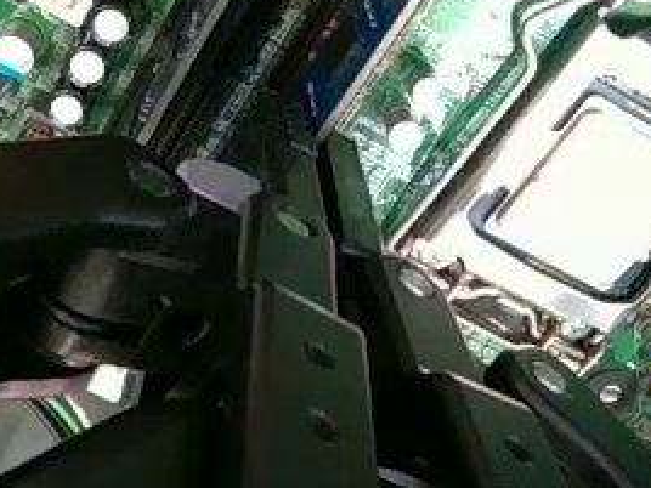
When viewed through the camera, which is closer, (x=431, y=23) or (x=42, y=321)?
(x=42, y=321)

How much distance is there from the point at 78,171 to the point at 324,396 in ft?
0.13

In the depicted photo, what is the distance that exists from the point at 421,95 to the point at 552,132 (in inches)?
1.01

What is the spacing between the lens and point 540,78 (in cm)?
17.5

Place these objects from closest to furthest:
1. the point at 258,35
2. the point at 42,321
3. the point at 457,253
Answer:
the point at 42,321
the point at 258,35
the point at 457,253

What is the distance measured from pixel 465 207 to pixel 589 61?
34 mm

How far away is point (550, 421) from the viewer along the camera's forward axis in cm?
11.9

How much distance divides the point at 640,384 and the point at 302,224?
0.394 ft

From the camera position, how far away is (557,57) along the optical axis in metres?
0.17

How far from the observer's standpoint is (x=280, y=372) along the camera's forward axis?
0.299ft

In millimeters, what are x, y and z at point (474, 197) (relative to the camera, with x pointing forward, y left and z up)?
(185, -28, 9)

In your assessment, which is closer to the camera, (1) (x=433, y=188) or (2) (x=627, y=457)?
(2) (x=627, y=457)

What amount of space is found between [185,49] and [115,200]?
51 mm

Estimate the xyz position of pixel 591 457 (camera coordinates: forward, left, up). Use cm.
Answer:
(11.6, -3.1, -2.5)

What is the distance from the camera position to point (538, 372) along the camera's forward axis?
0.13 metres

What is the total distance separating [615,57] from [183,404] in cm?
11.2

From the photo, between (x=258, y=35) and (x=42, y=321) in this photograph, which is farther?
(x=258, y=35)

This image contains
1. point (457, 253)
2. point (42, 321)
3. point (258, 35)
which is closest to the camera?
point (42, 321)

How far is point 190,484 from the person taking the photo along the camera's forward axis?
3.27 inches

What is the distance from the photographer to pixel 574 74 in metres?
0.17

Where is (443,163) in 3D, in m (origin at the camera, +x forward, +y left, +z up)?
(0.184, -0.022, 0.015)

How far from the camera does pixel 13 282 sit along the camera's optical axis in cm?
10.1

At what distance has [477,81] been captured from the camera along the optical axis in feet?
0.58
